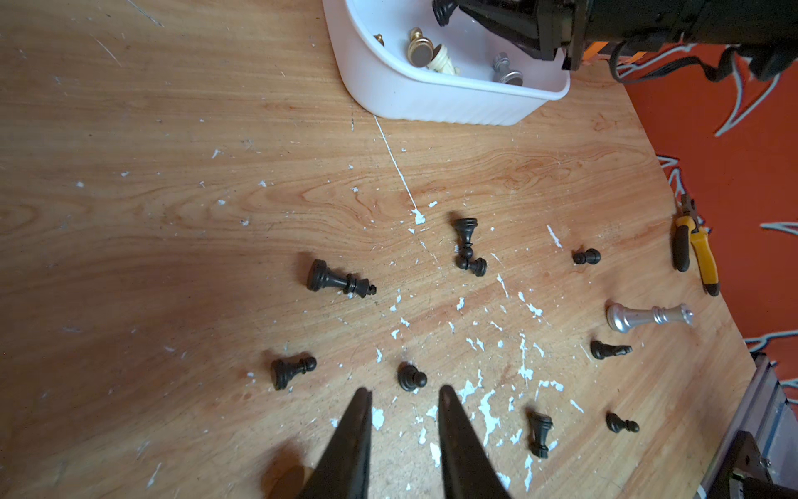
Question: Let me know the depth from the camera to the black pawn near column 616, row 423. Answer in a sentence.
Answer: The estimated depth of the black pawn near column 616, row 423 from the camera is 269 mm.

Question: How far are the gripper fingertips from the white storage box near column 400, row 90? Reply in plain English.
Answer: Straight-line range from the fingertips to the white storage box near column 400, row 90: 192 mm.

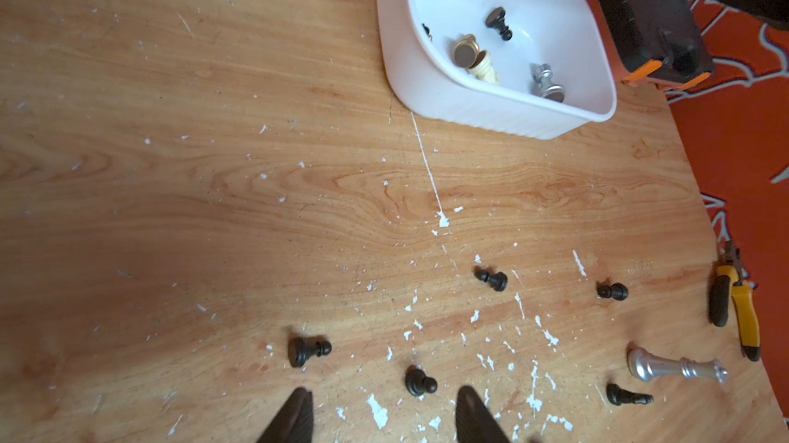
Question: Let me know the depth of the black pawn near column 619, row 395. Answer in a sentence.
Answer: The estimated depth of the black pawn near column 619, row 395 from the camera is 291 mm.

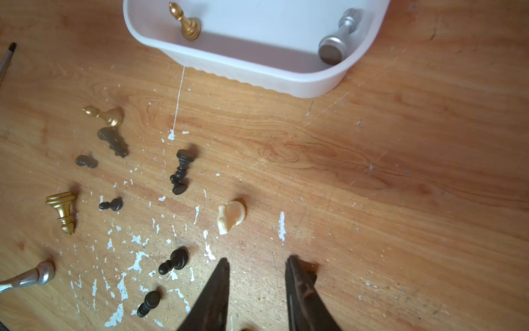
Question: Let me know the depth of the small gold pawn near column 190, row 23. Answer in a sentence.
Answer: The estimated depth of the small gold pawn near column 190, row 23 from the camera is 231 mm.

